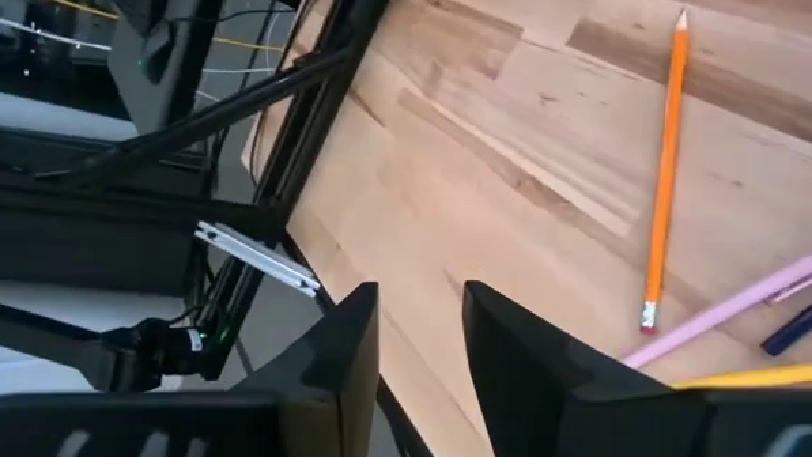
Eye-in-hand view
* **the pale pink pen forward offset from the fingertips along the approach axis:** 9.3 centimeters
* **fingers-to-yellow pencil at <680, 34> vertical offset, gripper frame:** up: 7.0 centimeters
* **the pale pink pen L/R of the jaws:** right
* **lateral gap from the fingertips to the yellow pencil at <680, 34>:** right: 16.2 centimeters
